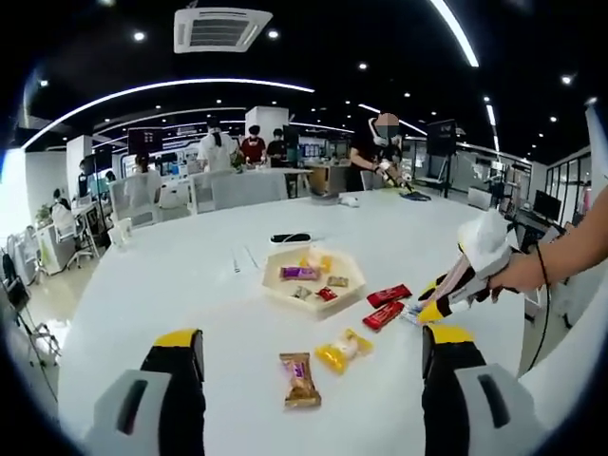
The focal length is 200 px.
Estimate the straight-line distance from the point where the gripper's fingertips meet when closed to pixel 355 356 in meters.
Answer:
0.189

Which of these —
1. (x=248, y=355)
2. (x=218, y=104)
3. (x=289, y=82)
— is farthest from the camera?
(x=218, y=104)

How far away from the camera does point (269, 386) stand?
20.1cm

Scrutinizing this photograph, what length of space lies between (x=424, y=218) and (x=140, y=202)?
229.9 centimetres

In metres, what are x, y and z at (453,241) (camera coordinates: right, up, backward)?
(0.561, -0.024, -0.635)

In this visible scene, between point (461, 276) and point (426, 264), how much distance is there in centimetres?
27.4

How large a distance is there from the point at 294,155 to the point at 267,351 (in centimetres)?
421.2

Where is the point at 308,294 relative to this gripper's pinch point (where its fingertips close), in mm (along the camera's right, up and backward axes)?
(1, -62, -247)

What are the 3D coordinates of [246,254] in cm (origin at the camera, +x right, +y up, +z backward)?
(-17.3, -5.1, -53.3)

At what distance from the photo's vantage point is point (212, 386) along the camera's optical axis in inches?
7.31

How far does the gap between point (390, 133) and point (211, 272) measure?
173.0cm

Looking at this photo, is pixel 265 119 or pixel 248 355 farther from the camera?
pixel 265 119

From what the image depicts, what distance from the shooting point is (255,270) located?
0.462 metres

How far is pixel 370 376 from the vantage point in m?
0.213

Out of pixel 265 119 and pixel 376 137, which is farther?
pixel 265 119

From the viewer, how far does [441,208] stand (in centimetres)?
112.9

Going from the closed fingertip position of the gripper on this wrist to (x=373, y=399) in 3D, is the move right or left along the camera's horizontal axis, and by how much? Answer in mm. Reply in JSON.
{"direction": "right", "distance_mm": 83}

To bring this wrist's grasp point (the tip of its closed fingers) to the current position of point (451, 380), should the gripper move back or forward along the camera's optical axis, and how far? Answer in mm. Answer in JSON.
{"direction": "back", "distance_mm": 77}

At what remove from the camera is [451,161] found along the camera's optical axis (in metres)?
1.521

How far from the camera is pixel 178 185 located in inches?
82.96

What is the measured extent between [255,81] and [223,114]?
266.0 centimetres

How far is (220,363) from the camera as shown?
0.224 meters

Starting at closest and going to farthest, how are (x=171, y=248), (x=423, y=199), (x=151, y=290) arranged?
(x=151, y=290) → (x=171, y=248) → (x=423, y=199)

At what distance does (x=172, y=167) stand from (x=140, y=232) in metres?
5.632

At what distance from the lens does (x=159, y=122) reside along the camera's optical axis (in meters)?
4.080

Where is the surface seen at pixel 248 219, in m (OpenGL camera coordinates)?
(-0.254, 0.066, -0.811)

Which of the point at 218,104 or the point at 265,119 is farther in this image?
the point at 265,119
